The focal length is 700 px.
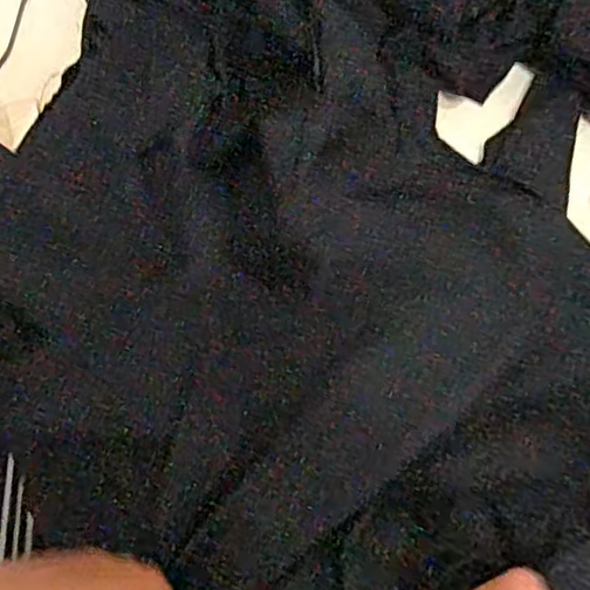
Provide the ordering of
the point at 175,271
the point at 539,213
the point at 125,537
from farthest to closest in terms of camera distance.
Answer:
the point at 539,213
the point at 175,271
the point at 125,537

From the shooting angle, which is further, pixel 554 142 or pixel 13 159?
pixel 554 142

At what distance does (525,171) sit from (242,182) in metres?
0.193

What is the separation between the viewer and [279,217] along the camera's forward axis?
0.427 meters

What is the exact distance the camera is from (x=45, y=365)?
1.226 feet

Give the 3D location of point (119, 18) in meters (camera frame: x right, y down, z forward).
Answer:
(-0.116, -0.184, 0.437)

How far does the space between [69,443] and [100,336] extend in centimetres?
5.8

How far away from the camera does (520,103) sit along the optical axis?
19.96 inches

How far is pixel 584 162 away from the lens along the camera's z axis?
1.615 feet

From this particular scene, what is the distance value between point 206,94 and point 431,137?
15.7 cm

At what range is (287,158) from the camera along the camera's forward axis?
437 millimetres

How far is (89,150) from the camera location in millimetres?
404

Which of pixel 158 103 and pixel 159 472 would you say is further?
pixel 158 103

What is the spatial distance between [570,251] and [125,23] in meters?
0.315

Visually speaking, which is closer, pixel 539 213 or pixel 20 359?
pixel 20 359

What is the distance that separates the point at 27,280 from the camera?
379mm

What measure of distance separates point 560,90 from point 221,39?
0.245 m

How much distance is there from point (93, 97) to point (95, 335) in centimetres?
15.1

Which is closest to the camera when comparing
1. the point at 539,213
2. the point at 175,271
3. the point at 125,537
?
the point at 125,537

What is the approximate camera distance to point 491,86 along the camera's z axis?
1.656 ft

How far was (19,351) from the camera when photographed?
0.371 metres

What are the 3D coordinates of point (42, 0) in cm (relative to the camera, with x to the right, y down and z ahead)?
(-19.9, -23.2, 51.4)

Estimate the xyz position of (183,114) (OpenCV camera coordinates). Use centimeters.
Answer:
(-7.0, -11.4, 42.5)
